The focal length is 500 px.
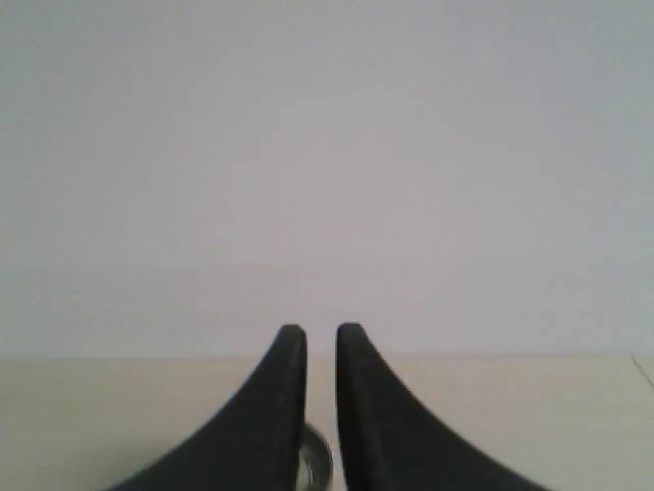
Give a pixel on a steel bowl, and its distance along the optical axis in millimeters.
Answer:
(318, 465), 506 millimeters

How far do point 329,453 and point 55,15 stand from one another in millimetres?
531

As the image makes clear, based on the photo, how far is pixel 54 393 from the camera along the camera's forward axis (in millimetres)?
705

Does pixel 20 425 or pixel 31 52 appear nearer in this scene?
pixel 31 52

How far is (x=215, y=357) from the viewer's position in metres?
0.755

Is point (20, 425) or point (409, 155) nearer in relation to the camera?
point (409, 155)

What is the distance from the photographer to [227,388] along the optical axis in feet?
2.285

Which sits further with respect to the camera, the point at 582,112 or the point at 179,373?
the point at 179,373

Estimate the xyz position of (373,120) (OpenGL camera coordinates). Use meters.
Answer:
(0.054, 0.118, -0.572)

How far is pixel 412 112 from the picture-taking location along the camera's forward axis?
0.567 meters

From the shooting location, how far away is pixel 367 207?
2.047 ft

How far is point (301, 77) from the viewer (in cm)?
55.3

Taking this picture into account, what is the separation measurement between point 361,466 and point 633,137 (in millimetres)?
625

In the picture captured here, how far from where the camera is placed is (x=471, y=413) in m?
0.631

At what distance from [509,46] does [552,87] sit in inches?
2.64

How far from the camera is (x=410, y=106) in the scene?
56.5 centimetres

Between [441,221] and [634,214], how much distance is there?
0.753 feet

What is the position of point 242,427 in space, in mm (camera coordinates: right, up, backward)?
(-12, -30, -74)
